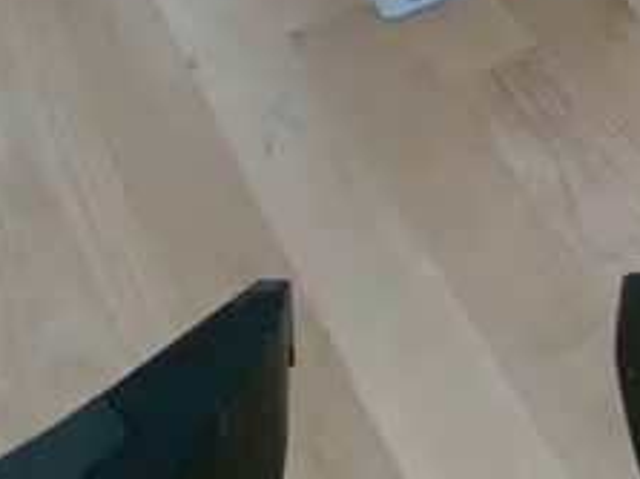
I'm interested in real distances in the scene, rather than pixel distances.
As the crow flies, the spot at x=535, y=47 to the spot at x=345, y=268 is 13.5 cm.
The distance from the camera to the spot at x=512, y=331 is 32.1 cm.
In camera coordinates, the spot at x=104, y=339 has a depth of 34.4 cm.
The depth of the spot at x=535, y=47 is 39.5 cm.
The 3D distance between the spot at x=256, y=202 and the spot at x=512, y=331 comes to 11.3 cm.
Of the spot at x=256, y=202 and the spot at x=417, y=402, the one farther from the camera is the spot at x=256, y=202.
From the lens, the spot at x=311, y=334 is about 33.3 cm away.
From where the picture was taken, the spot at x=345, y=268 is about 34.6 cm away.
